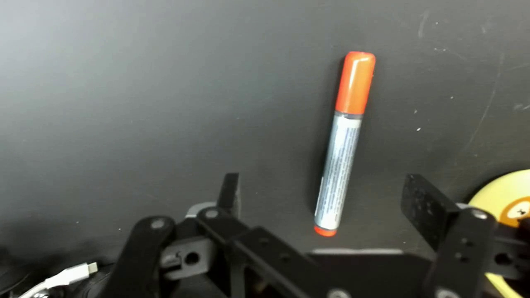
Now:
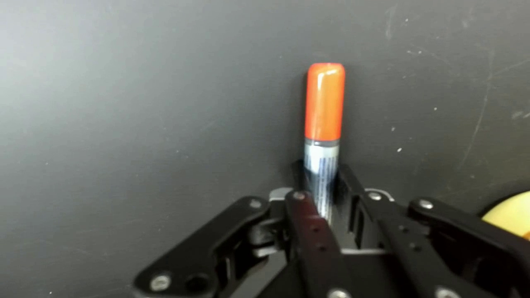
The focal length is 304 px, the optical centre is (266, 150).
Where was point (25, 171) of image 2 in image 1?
[112, 126]
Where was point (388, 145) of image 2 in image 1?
[409, 125]
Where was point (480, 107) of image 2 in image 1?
[488, 99]
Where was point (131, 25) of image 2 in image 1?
[213, 12]
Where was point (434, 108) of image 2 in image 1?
[451, 97]
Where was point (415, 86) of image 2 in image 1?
[437, 77]
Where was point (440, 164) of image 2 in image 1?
[451, 143]
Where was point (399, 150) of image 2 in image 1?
[418, 129]
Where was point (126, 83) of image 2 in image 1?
[204, 60]
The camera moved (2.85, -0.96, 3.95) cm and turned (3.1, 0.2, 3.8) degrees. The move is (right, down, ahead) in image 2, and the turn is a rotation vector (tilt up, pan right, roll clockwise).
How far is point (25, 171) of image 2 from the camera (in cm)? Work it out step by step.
Match in image 1: (112, 126)
Lens distortion: small
Without the rotation = (112, 126) rotated by (-3.1, -0.2, -3.8) degrees = (110, 153)
Shift in x = 110 - 25 = 85 px
Pixels from centre = 110 - 266 = -156 px
Depth = (focal length * move right - pixels from centre * move ahead) / shift = (304 * 2.85 - (-156) * 3.95) / 85 = (866.4 - (-616.2)) / 85 = 1482.6 / 85 = 17.4 cm
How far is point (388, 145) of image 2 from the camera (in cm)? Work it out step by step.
Match in image 1: (409, 125)
Lens distortion: small
Without the rotation = (409, 125) rotated by (-3.1, -0.2, -3.8) degrees = (406, 132)
Shift in x = 406 - 388 = 18 px
Pixels from centre = 406 - 266 = 140 px
Depth = (focal length * move right - pixels from centre * move ahead) / shift = (304 * 2.85 - 140 * 3.95) / 18 = (866.4 - 553) / 18 = 313.4 / 18 = 17.4 cm
